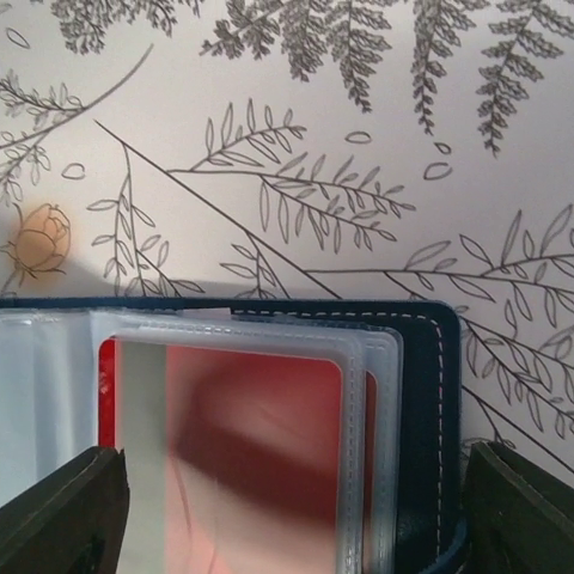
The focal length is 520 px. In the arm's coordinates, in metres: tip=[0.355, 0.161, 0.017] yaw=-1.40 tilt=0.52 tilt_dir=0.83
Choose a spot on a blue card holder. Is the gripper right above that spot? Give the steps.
Blue card holder: pixel (431, 550)
Going straight down, the gripper lands at: (307, 466)
Gap right in the picture ≈ 0.023 m
Gap up in the picture ≈ -0.016 m
Picture right, in the arm's axes = (cos(yaw), sin(yaw)) = (cos(-1.40), sin(-1.40)) = (0.170, -0.985)
Picture up, in the arm's axes = (-sin(yaw), cos(yaw)) = (0.985, 0.170)
Move = gap right × picture right + gap up × picture up = 0.023 × (0.170, -0.985) + (-0.016) × (0.985, 0.170) = (-0.012, -0.025) m
Goal = tip + move = (0.355, 0.161) + (-0.012, -0.025) = (0.343, 0.136) m
Length of the move = √((-0.012)² + (-0.025)²) = 0.028 m
Lined up (within 0.02 m)? 0.028 ≥ 0.02, so no
